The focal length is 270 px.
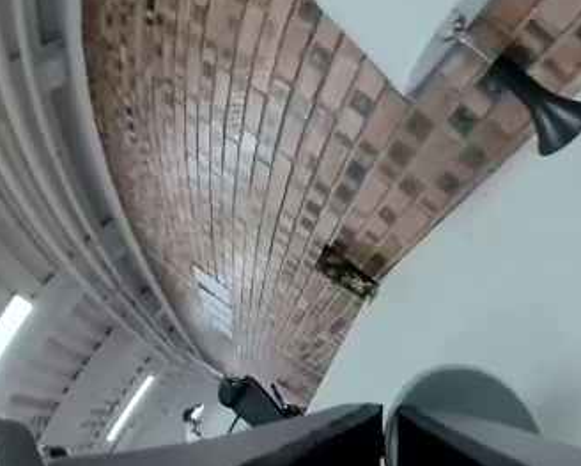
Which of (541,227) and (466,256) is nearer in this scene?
(541,227)

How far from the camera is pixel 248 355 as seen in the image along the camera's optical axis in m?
2.844

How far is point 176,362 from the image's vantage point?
4.523 m

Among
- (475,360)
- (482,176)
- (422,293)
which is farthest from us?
(482,176)

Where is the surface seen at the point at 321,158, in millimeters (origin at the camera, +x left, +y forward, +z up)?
(-70, 670, 185)

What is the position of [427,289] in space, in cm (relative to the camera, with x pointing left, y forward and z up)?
(-21.3, 37.8, -8.8)

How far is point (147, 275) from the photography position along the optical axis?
3.058m

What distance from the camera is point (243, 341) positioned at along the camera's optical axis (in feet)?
8.068

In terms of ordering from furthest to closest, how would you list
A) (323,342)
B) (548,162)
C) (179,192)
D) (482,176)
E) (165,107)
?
(323,342) → (179,192) → (165,107) → (482,176) → (548,162)

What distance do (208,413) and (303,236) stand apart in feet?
15.903

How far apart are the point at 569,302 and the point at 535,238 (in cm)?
10.4

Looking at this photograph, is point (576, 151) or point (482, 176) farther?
point (482, 176)

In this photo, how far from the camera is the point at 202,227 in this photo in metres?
1.337

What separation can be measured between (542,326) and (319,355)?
5.378 feet

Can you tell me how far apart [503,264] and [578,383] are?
17.0 cm

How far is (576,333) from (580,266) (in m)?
0.058

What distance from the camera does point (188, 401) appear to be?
4.295 m

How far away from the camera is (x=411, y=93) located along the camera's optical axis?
44.1cm

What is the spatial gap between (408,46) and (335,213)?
53.3 centimetres

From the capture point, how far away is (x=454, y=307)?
262mm

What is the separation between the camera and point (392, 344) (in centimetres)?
37.1

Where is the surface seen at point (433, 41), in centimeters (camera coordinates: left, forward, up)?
(-12.6, 22.2, 20.2)

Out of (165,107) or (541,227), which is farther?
(165,107)
